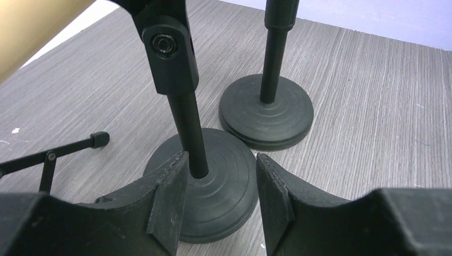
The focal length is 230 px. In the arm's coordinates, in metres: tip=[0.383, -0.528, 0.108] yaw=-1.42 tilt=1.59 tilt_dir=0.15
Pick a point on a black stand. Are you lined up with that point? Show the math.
Black stand: at (222, 188)
Going straight down, the gripper lands at: (226, 199)
Offset right in the image ≈ -0.003 m
Offset up in the image ≈ 0.011 m
Image right, in the arm's axes = (cos(yaw), sin(yaw)) = (cos(-1.42), sin(-1.42)) = (0.150, -0.989)
Image up, in the arm's axes = (-sin(yaw), cos(yaw)) = (0.989, 0.150)
Move = offset right × image right + offset up × image up = -0.003 × (0.150, -0.989) + 0.011 × (0.989, 0.150) = (0.010, 0.005) m
New position = tip + move = (0.383, -0.528) + (0.010, 0.005) = (0.393, -0.523) m
Length of the move = √(0.010² + 0.005²) = 0.011 m
Lined up (within 0.02 m)? 0.011 < 0.02, so yes
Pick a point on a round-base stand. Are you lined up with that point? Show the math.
Round-base stand: at (270, 126)
Going straight down, the gripper lands at: (226, 199)
Offset right in the image ≈ 0.047 m
Offset up in the image ≈ 0.076 m
Image right, in the arm's axes = (cos(yaw), sin(yaw)) = (cos(-1.42), sin(-1.42)) = (0.150, -0.989)
Image up, in the arm's axes = (-sin(yaw), cos(yaw)) = (0.989, 0.150)
Move = offset right × image right + offset up × image up = 0.047 × (0.150, -0.989) + 0.076 × (0.989, 0.150) = (0.082, -0.035) m
New position = tip + move = (0.383, -0.528) + (0.082, -0.035) = (0.465, -0.563) m
Length of the move = √(0.082² + (-0.035)²) = 0.089 m
Lined up (within 0.02 m)? 0.089 ≥ 0.02, so no
